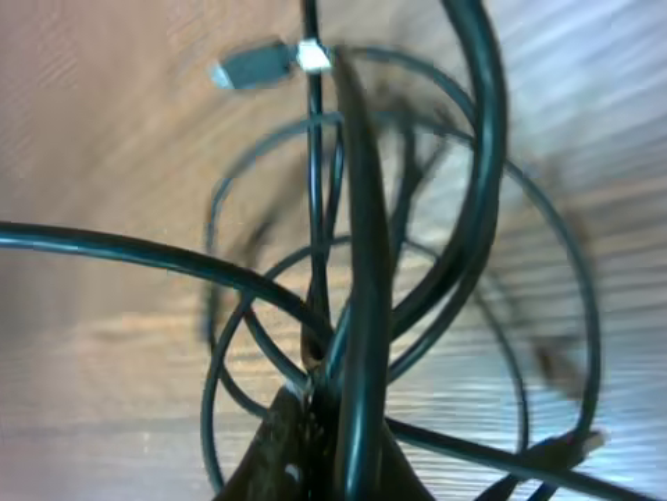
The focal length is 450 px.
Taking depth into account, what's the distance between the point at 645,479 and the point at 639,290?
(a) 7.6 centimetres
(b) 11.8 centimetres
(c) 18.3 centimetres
a
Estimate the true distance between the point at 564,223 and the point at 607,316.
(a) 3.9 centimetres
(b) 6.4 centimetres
a
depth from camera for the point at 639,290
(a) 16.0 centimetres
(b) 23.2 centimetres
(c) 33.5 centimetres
a
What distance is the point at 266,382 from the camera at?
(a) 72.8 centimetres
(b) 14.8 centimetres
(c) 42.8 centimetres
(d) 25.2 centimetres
d
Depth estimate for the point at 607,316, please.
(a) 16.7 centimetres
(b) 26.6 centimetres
a
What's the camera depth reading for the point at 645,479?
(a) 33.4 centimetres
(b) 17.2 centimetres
b
